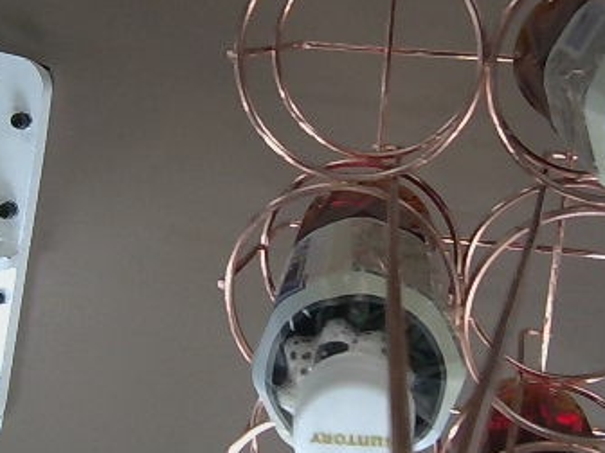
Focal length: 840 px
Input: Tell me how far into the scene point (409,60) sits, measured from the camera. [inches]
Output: 19.8
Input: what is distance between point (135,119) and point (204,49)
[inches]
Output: 2.5
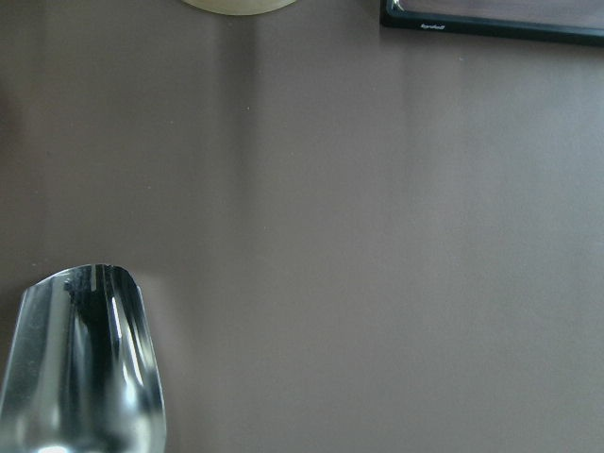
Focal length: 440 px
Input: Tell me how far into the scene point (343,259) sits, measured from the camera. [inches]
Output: 11.7
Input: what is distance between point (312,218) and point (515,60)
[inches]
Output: 7.0
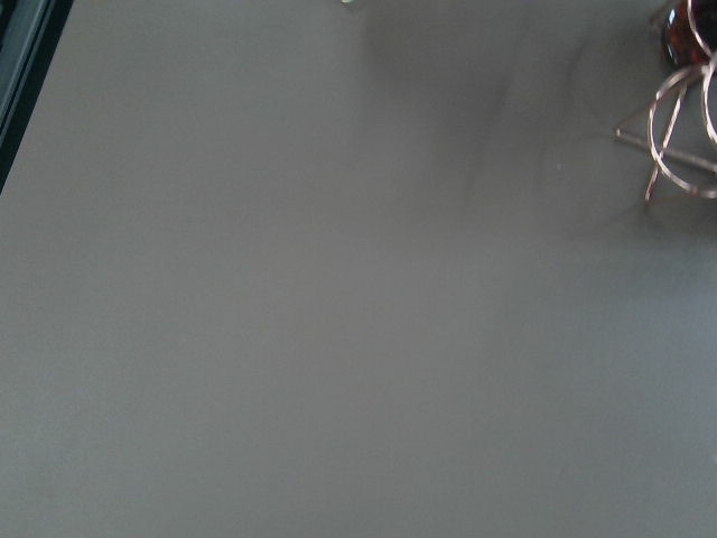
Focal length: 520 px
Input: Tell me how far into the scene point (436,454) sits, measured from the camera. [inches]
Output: 15.8
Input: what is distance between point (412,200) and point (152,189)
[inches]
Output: 7.9
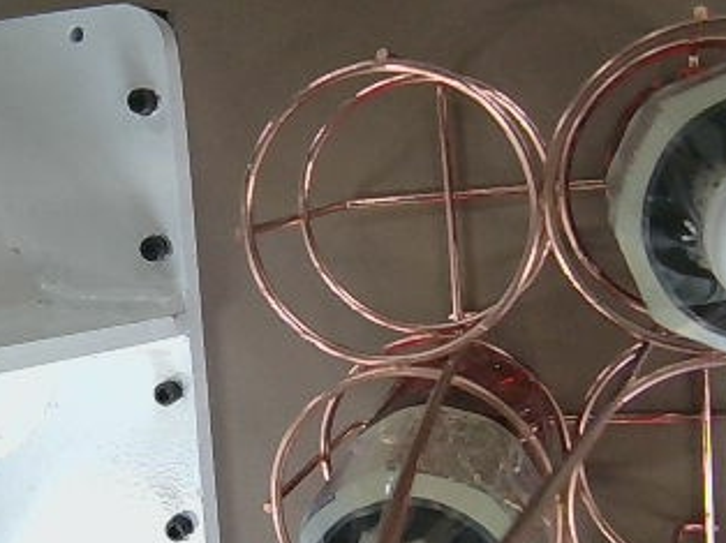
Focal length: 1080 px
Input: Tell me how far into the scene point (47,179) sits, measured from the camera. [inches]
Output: 17.8
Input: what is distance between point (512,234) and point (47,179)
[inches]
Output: 7.7
